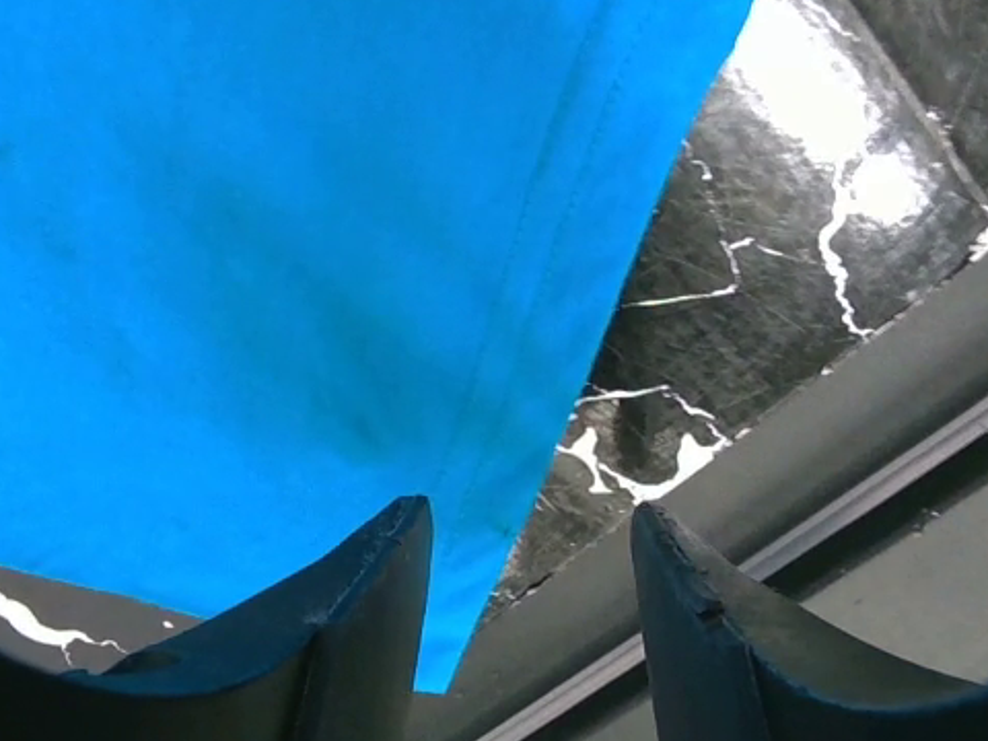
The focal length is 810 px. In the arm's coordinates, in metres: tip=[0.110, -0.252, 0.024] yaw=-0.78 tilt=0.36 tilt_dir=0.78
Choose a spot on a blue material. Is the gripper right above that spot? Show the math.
Blue material: at (264, 208)
Where the gripper would land: (530, 480)
Gap right in the image ≈ -0.045 m
Gap up in the image ≈ 0.054 m
Image right, in the arm's axes = (cos(yaw), sin(yaw)) = (cos(-0.78), sin(-0.78)) = (0.711, -0.703)
Image up, in the arm's axes = (-sin(yaw), cos(yaw)) = (0.703, 0.711)
Move = gap right × image right + gap up × image up = -0.045 × (0.711, -0.703) + 0.054 × (0.703, 0.711) = (0.006, 0.070) m
Goal = tip + move = (0.110, -0.252) + (0.006, 0.070) = (0.116, -0.182) m
Length of the move = √(0.006² + 0.070²) = 0.070 m
Lined up (within 0.02 m)? 0.070 ≥ 0.02, so no
